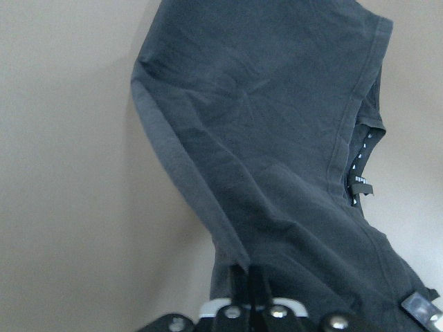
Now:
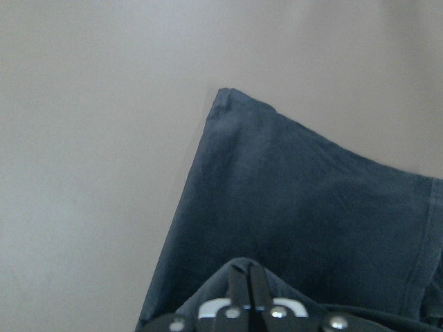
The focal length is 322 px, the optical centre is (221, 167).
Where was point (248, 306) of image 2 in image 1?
on the gripper
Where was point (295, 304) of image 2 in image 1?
on the gripper
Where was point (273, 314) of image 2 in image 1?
on the gripper
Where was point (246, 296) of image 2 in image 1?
on the gripper
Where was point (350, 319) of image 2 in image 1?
on the gripper
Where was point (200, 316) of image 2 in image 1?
on the gripper
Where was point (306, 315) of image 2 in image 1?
on the gripper
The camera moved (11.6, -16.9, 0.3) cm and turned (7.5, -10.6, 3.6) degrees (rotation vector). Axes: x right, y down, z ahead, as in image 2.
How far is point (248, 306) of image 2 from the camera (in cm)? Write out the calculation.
In image 1: it moves with the camera, so can't triangulate
Depth by eye ≈ 11.0 cm
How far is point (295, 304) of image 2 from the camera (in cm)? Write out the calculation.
In image 1: it moves with the camera, so can't triangulate
Depth by eye ≈ 11.0 cm
